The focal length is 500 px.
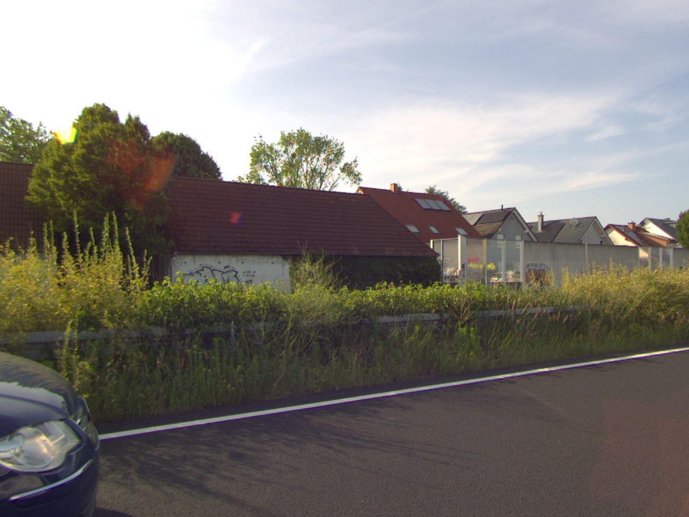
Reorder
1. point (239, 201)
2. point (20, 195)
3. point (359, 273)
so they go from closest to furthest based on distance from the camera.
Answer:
point (20, 195)
point (239, 201)
point (359, 273)

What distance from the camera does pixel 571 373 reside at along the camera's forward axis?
6.92m

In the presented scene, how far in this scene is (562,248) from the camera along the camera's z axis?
40893mm

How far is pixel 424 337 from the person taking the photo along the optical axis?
298 inches

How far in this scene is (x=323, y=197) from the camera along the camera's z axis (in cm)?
3126

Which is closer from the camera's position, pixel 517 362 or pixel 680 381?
pixel 680 381

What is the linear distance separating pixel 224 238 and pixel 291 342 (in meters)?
19.6

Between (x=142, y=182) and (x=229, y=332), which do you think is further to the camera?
(x=142, y=182)

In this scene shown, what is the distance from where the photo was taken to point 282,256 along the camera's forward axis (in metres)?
27.0

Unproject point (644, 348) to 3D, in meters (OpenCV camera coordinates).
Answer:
(5.20, 1.51, 9.02)

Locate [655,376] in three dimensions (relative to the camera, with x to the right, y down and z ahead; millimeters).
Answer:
(4149, 1519, 6935)

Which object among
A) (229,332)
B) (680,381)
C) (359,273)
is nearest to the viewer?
(229,332)

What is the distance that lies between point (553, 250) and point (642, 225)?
46293mm

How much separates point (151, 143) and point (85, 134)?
8.98 ft

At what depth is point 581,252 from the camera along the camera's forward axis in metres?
42.4

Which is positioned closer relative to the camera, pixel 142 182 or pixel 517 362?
pixel 517 362

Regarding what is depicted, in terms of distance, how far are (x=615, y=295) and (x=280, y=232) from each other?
62.8ft

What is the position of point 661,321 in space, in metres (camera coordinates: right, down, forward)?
(6.65, 1.27, 10.94)

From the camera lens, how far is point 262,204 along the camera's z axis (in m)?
28.4

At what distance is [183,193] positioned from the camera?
26021 millimetres

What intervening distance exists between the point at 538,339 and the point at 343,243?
68.1ft

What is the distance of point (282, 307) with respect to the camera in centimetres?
664

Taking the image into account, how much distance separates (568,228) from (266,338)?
62.5m
